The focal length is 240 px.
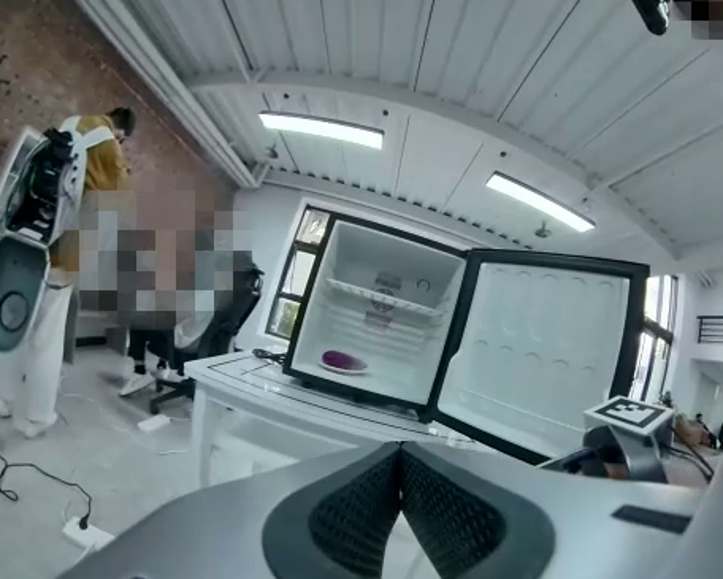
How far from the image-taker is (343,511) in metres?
0.060

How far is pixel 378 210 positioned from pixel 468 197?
141.2 cm

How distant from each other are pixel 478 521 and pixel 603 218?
11.389 ft

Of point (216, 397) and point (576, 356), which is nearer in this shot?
point (576, 356)

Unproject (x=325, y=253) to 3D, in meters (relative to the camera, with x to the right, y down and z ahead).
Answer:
(-0.098, -0.101, 0.665)

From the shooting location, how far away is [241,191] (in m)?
3.912

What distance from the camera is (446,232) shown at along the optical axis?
3.645 m

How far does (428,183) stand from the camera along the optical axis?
9.863 ft

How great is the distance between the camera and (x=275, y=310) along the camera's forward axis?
3572 millimetres

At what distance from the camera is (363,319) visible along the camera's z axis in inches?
33.22

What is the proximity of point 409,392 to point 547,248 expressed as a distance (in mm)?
3918

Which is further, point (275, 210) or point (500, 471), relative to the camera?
point (275, 210)

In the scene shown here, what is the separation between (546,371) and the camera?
15.21 inches

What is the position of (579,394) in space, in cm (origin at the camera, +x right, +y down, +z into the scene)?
(41.9, 19.1, 32.0)

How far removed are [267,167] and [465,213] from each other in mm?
3228

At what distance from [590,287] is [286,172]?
4.353m

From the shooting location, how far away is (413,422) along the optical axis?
0.567 meters

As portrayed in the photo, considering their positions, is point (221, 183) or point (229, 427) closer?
point (229, 427)

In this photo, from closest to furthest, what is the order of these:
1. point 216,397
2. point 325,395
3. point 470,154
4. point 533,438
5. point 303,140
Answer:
point 533,438 < point 216,397 < point 325,395 < point 470,154 < point 303,140

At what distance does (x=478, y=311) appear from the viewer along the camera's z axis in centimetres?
54.1

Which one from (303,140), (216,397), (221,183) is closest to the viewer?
(216,397)

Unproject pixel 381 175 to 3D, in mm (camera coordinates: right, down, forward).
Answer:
(244, -1584, 3217)

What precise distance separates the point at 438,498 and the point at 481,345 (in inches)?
20.43
